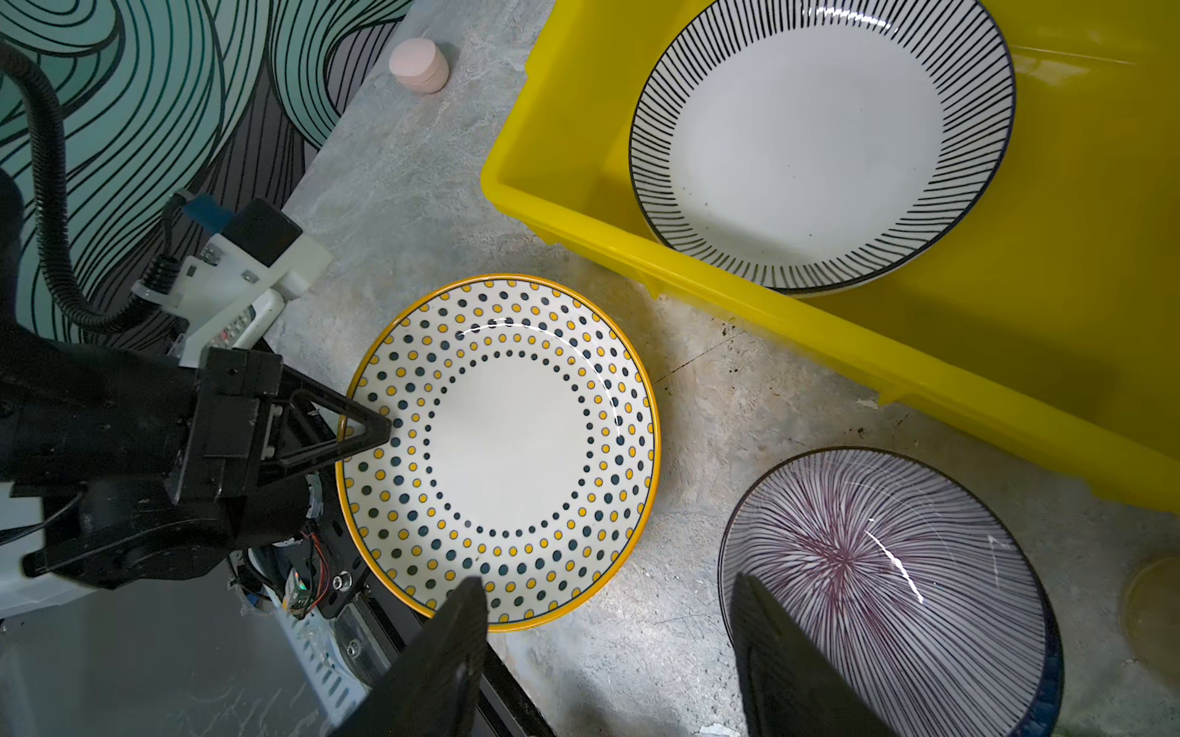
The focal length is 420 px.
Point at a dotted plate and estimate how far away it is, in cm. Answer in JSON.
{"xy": [505, 446], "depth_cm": 29.2}
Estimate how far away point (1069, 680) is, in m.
0.204
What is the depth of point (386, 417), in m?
0.278
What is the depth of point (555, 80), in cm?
25.9
